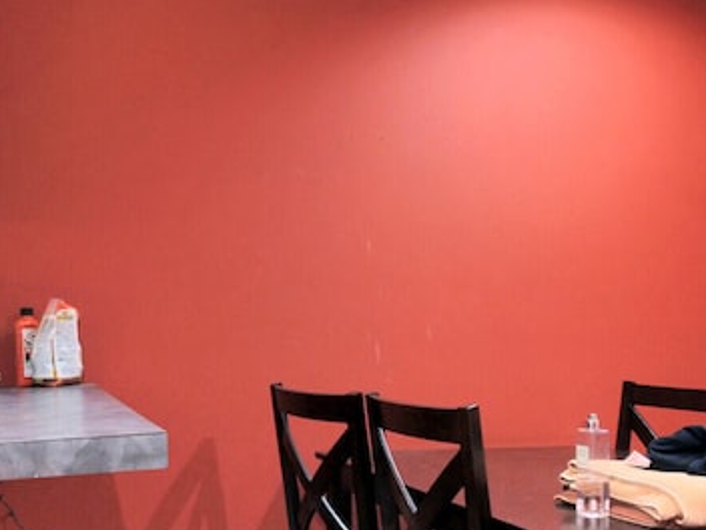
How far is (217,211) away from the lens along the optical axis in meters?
2.50

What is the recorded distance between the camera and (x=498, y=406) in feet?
8.99

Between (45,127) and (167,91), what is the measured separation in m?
0.35

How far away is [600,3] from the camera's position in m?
2.98

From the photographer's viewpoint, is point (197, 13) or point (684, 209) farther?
point (684, 209)

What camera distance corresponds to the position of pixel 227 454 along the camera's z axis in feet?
8.00

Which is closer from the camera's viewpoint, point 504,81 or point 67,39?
point 67,39

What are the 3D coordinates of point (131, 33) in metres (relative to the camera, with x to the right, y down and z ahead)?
(-0.61, -0.64, 2.46)

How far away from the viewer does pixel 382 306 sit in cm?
264

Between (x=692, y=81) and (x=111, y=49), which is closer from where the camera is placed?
(x=111, y=49)

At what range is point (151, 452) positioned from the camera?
1098mm

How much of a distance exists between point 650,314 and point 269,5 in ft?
5.04

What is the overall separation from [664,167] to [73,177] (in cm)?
187

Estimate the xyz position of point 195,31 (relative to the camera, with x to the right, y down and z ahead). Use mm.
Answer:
(-446, -653, 2525)

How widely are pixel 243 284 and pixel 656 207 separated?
1.39 metres

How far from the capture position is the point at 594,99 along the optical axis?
116 inches

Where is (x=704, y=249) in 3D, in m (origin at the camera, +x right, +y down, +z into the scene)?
(1.14, -0.04, 3.06)

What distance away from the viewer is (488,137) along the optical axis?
281 centimetres

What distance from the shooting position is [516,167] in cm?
284

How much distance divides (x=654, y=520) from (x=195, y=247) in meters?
1.42

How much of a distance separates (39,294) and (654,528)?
160cm
